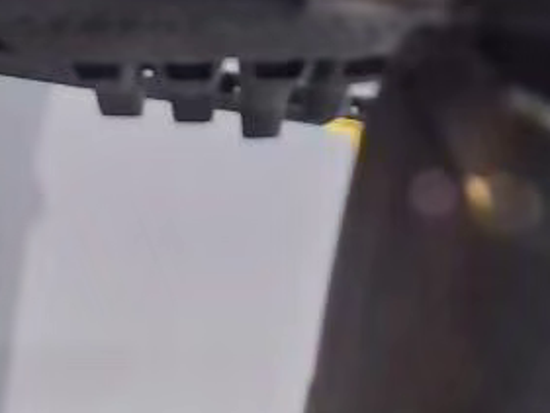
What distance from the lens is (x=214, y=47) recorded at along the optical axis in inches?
2.50

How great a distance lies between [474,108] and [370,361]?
0.090 feet

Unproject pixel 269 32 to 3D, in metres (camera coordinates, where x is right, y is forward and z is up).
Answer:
(-0.001, 0.060, 0.018)

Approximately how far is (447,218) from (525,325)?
0.41 inches

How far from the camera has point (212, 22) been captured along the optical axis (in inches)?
2.29

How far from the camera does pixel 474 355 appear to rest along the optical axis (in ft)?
0.172

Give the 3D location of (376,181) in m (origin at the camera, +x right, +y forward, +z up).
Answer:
(0.010, 0.059, 0.003)

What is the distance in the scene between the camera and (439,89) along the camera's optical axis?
2.08 inches

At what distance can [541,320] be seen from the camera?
4.9cm

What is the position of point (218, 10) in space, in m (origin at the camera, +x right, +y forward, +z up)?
(-0.006, 0.056, 0.019)

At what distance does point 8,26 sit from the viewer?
5.8 centimetres

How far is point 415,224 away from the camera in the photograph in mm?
55

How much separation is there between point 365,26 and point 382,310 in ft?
0.093

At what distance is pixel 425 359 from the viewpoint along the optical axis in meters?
0.056

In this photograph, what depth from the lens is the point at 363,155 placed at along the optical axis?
63 millimetres
